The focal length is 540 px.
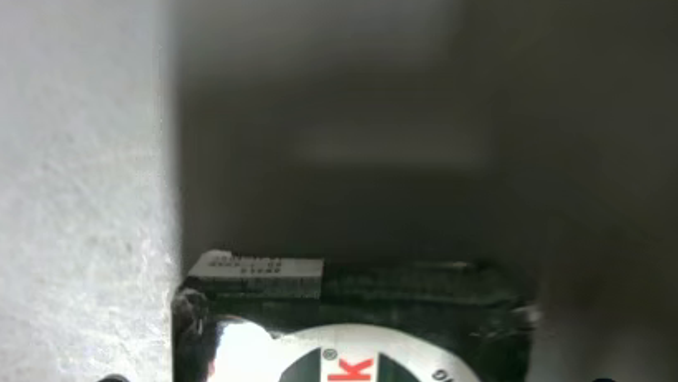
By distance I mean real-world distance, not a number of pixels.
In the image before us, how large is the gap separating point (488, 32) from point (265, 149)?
0.05 meters

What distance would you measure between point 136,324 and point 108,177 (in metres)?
0.03

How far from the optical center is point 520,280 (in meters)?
0.11

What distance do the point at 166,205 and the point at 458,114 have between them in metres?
0.06

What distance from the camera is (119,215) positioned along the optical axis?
0.356ft

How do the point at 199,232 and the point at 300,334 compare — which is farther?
the point at 199,232

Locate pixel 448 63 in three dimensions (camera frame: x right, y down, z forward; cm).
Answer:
(2.1, -2.4, 10.2)

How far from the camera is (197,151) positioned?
0.347 feet

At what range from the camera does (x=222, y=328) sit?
0.09m

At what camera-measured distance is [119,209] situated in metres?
0.11

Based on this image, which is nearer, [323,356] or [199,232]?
[323,356]

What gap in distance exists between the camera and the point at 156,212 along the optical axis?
0.11 metres

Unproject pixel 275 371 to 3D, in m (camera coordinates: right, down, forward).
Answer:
(-0.011, 0.030, 0.088)

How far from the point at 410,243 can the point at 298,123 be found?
0.108ft

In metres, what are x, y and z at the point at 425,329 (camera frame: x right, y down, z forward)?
(0.014, 0.023, 0.087)

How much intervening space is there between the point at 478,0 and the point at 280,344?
0.07 metres

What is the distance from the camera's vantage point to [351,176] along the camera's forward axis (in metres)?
0.11

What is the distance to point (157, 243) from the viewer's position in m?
0.11

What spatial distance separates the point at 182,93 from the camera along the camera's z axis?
10.3cm
